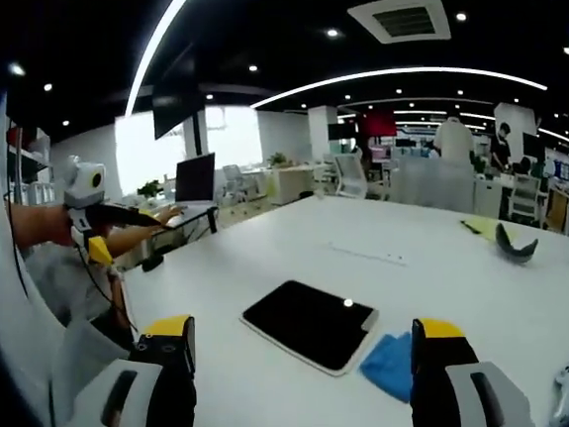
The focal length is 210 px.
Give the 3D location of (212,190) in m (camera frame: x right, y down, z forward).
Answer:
(-0.328, -0.106, 0.907)

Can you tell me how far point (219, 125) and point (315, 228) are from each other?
5092mm

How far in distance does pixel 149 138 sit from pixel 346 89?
499.8 centimetres

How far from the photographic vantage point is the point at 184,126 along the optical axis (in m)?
4.20

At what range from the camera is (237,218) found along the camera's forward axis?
3725 millimetres

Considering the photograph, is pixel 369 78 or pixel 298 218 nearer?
pixel 298 218

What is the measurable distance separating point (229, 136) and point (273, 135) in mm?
1445

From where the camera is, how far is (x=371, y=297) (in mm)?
381

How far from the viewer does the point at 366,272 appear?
470 millimetres

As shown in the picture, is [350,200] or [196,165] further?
[350,200]

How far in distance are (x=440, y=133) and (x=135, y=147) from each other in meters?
5.05

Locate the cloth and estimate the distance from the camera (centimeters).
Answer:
(392, 366), 20.2 centimeters

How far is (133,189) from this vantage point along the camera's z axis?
345.2cm

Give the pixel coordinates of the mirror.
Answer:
(311, 323)

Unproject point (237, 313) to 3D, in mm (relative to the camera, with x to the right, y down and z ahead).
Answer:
(-99, 205, 391)

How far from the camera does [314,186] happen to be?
482.1 centimetres

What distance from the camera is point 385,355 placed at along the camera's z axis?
0.735ft

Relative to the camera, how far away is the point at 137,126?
3338 mm
